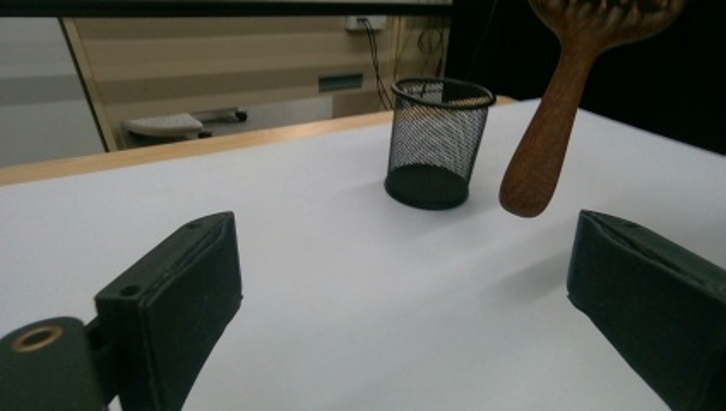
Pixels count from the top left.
Camera-wise, the surface at (497, 132) or the surface at (425, 177), which is closer?
The surface at (425, 177) sits closer.
Roughly how far is the surface at (471, 35) from the surface at (408, 290) in the actual scene?
Around 54.4 inches.
How far is the surface at (497, 132) away from the surface at (213, 283)?
Just about 19.8 inches.
Which has the lower depth value, the surface at (163, 40) or the surface at (632, 374)?
The surface at (632, 374) sits closer.
Which one is more distant from the lens: the surface at (471, 35) or the surface at (213, 283)?
The surface at (471, 35), it's more distant.
How far from the camera would you say the surface at (408, 290) is?
9.9 inches or so.
